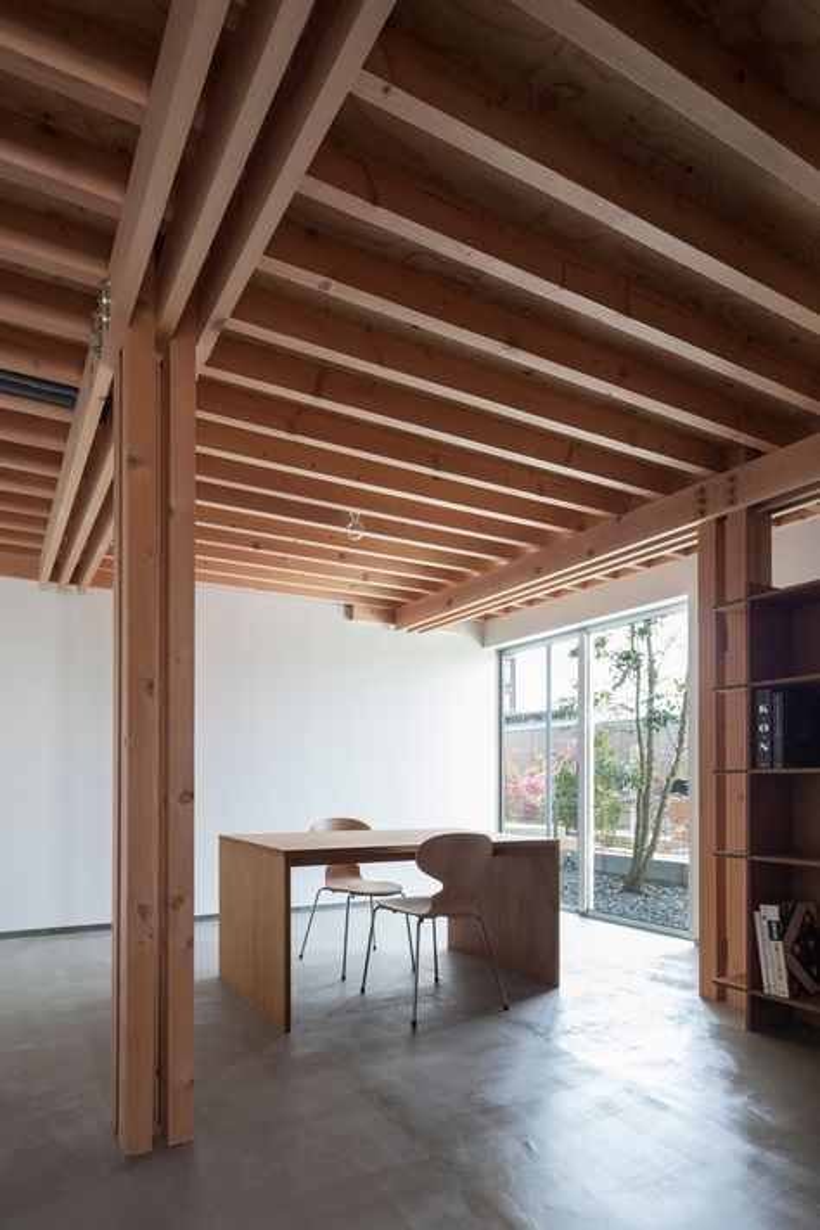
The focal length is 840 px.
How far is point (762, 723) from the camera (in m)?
3.82
